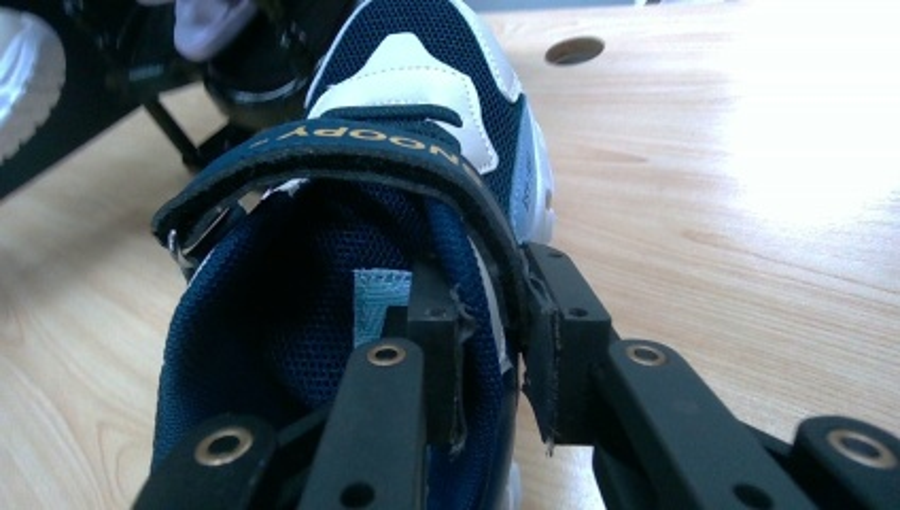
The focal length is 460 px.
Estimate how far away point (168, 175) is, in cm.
45.2
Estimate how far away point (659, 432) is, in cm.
5.5
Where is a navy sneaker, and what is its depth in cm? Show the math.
Position in the image: (404, 175)
Opposite edges: (158, 216), (520, 263)
Size in pixels = √((520 − 158)² + (263 − 216)²) = 365 px
True size ≈ 6.5 cm
Distance from the camera = focal length × true size ÷ size in pixels = 460 × 6.5 ÷ 365 = 8.2 cm
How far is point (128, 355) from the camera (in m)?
0.292
